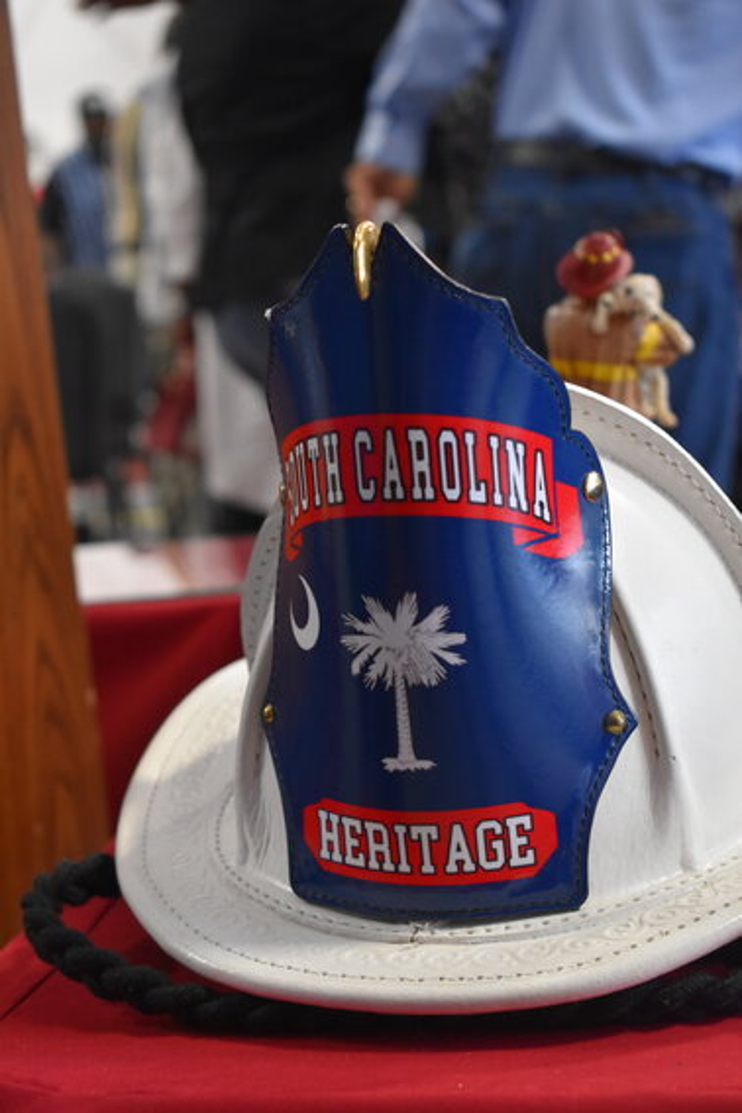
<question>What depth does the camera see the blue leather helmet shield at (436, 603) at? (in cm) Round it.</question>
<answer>about 50 cm</answer>
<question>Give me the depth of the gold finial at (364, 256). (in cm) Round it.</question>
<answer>about 49 cm</answer>
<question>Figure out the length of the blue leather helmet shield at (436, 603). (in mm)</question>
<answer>about 167 mm</answer>
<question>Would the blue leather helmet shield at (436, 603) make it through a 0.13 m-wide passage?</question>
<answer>yes</answer>
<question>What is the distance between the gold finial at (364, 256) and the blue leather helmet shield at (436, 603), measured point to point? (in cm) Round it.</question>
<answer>about 8 cm</answer>
